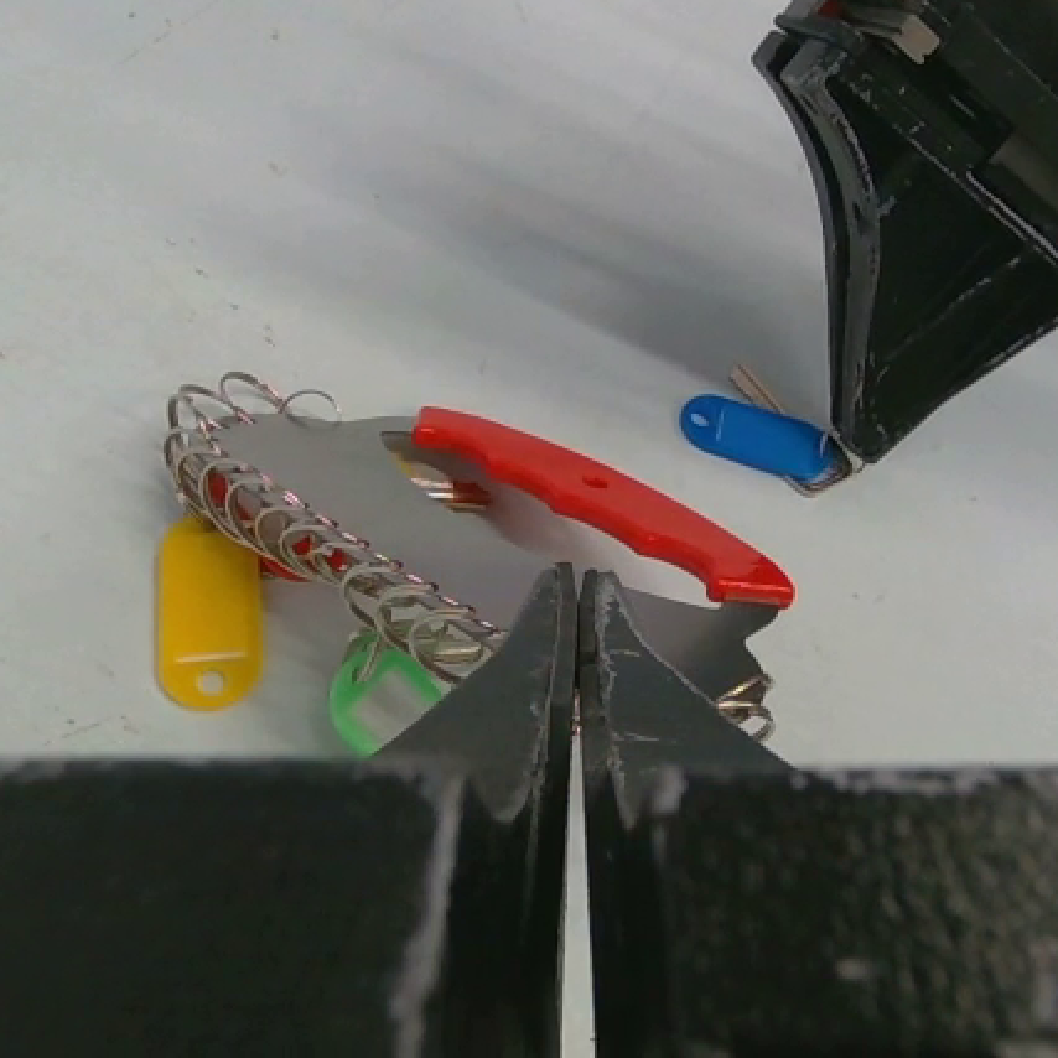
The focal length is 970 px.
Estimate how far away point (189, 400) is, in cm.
25.7
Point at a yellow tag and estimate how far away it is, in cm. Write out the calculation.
Position in the image: (209, 576)
Edge pixels: (157, 614), (261, 614)
Span in the image = 261 − 157 = 104 px
Actual span ≈ 2.3 cm
Depth = focal length × actual span ÷ span in the image = 970 × 2.3 ÷ 104 = 21.5 cm
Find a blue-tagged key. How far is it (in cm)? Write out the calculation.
Position in the image: (774, 444)
Edge pixels: (681, 415), (830, 461)
Span in the image = √((830 − 681)² + (461 − 415)²) = 156 px
Actual span ≈ 4.9 cm
Depth = focal length × actual span ÷ span in the image = 970 × 4.9 ÷ 156 = 30.5 cm
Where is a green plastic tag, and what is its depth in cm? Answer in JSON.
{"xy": [385, 687], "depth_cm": 20.5}
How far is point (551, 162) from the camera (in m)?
0.363
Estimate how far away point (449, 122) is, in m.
0.360
